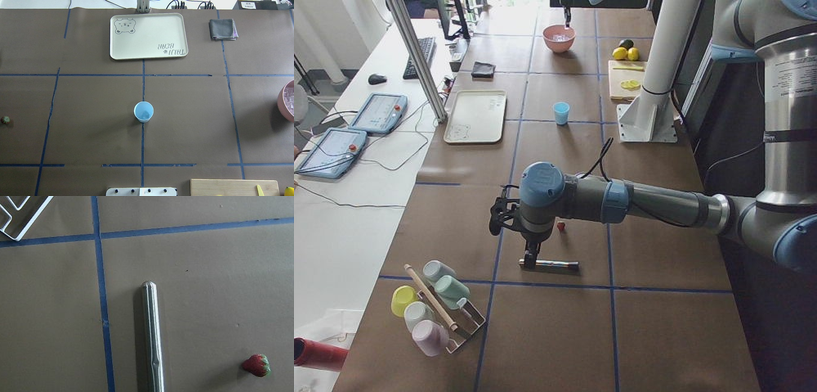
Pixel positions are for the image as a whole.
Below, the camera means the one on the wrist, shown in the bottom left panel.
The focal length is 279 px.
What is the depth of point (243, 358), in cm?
42.8
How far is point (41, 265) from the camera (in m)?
0.425
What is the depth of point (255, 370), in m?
0.405
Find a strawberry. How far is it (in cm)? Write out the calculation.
Pixel: (257, 365)
Edges: (249, 372), (267, 359)
Size in pixels = √((267 - 249)² + (372 - 359)²) = 22 px
True size ≈ 3.2 cm
Distance from the camera = focal length × true size / size in pixels = 279 × 3.2 / 22 = 40.6 cm
